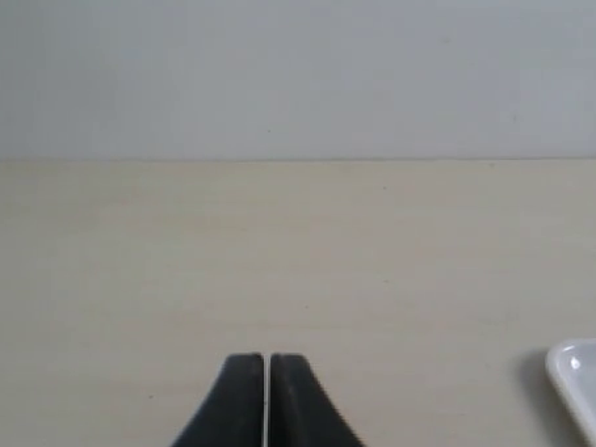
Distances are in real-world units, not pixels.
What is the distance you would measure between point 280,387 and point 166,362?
12.42 inches

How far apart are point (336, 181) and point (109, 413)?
329mm

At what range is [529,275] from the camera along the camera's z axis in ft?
1.607

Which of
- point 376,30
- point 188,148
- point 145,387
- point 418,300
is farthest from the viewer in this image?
point 188,148

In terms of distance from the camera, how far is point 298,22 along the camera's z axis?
0.571m

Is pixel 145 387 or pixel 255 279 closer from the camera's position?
pixel 145 387

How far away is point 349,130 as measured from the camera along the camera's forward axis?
24.89 inches

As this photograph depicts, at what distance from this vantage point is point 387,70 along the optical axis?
59.9 centimetres

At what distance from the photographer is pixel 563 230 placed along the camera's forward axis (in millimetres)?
546

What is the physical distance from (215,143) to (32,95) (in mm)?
178

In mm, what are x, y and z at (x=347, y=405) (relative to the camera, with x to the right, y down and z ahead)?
(28, 105, 374)

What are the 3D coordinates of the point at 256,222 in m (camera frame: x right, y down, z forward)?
(-0.035, -0.001, 0.551)

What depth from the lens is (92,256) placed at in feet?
1.648

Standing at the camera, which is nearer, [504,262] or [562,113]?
[504,262]

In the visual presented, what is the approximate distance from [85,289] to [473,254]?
296 millimetres

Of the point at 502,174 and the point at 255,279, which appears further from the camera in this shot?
the point at 502,174

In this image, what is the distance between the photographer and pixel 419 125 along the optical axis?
63.2 cm

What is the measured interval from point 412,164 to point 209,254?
9.81 inches

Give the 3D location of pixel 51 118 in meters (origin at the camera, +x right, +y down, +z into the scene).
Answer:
(-0.238, -0.102, 0.618)

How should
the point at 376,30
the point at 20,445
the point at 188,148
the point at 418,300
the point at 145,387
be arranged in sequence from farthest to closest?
1. the point at 188,148
2. the point at 376,30
3. the point at 418,300
4. the point at 145,387
5. the point at 20,445

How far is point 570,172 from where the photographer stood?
25.05 inches

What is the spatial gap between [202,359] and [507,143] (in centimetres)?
39.3

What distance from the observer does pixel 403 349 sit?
0.418 meters
